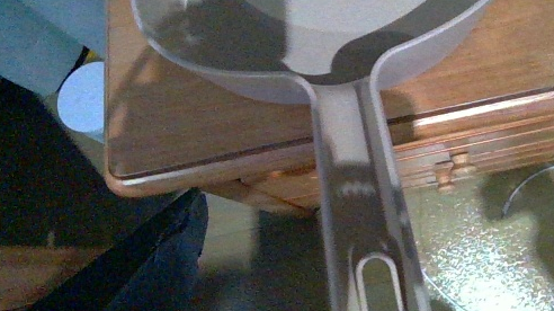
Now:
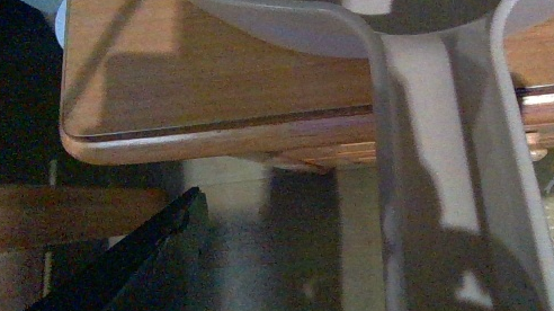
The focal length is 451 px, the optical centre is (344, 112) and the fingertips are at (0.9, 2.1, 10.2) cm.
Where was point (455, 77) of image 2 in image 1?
[360, 109]
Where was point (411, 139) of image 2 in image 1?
[334, 150]
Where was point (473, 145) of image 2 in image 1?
[370, 149]
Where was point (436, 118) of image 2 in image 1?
[349, 134]
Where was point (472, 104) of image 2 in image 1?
[369, 125]
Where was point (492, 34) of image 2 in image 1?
[370, 84]
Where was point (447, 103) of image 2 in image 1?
[356, 124]
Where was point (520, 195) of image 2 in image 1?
[388, 174]
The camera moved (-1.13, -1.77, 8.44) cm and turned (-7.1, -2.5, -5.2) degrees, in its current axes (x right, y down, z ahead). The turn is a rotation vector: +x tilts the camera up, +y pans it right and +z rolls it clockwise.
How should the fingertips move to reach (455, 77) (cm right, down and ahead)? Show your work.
In image 1: (360, 109)
Lens distortion: small
Corrected for the turn = (360, 109) rotated by (7.1, 2.5, 5.2) degrees = (383, 55)
Disparity in x = 383 - 455 = -72 px
Pixels from centre = 383 - 344 = 39 px
Depth = (focal length · move right - pixels from centre · move ahead) / disparity = (451 · (-1.13) - 39 · 8.44) / (-72) = (-509.63 - 329.16) / (-72) = -838.79 / (-72) = 11.6 cm
Right of the camera = (x - centre x) · depth / focal length = (455 - 344) · 11.6 / 451 = 2.9 cm
Down from the camera = (y - centre y) · depth / focal length = (77 - 112) · 11.6 / 451 = -0.9 cm
Offset = (right, down, depth) - fingertips = (2.9, -0.9, 11.6) - (0.9, 2.1, 10.2) = (2.0, -3.0, 1.4) cm
Between the fingers? no
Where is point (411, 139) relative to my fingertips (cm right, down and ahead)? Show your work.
In image 1: (334, 150)
Lens distortion: small
Corrected for the turn = (334, 150) rotated by (7.1, 2.5, 5.2) degrees = (353, 94)
Disparity in x = 353 - 411 = -58 px
Pixels from centre = 353 - 344 = 9 px
Depth = (focal length · move right - pixels from centre · move ahead) / disparity = (451 · (-1.13) - 9 · 8.44) / (-58) = (-509.63 - 75.96) / (-58) = -585.59 / (-58) = 10.1 cm
Right of the camera = (x - centre x) · depth / focal length = (411 - 344) · 10.1 / 451 = 1.5 cm
Down from the camera = (y - centre y) · depth / focal length = (139 - 112) · 10.1 / 451 = 0.6 cm
Offset = (right, down, depth) - fingertips = (1.5, 0.6, 10.1) - (0.9, 2.1, 10.2) = (0.6, -1.5, -0.1) cm
Between the fingers? maybe
